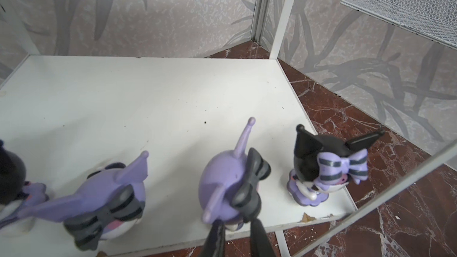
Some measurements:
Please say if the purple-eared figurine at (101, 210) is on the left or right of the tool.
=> Left for the purple-eared figurine at (101, 210).
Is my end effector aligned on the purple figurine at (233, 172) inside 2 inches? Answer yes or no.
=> Yes
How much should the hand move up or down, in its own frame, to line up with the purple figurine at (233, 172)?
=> Go 0.9 inches up.
